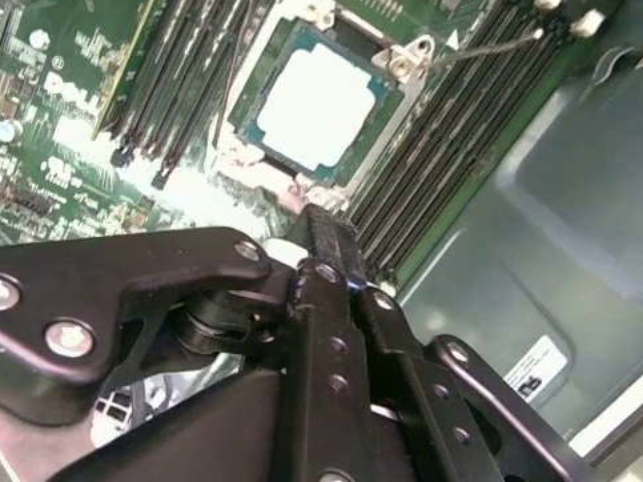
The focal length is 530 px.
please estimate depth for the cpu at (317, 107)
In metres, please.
0.242 m
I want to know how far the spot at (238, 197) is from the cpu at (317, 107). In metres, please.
0.060 m
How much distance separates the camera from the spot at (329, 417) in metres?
0.073 m
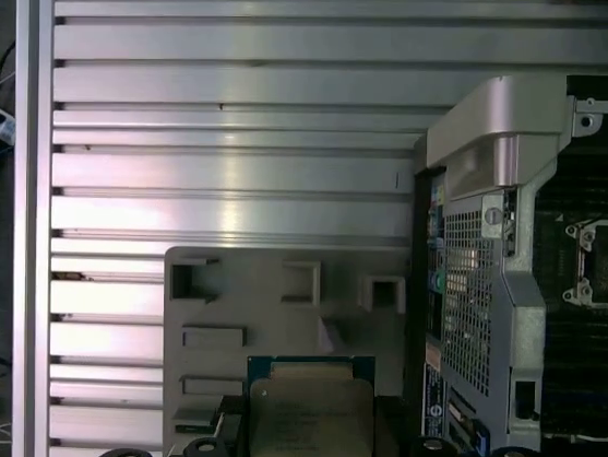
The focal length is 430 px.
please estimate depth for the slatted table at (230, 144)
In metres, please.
0.397 m
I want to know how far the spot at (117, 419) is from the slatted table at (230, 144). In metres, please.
0.279 m
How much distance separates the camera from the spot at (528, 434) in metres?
0.223 m
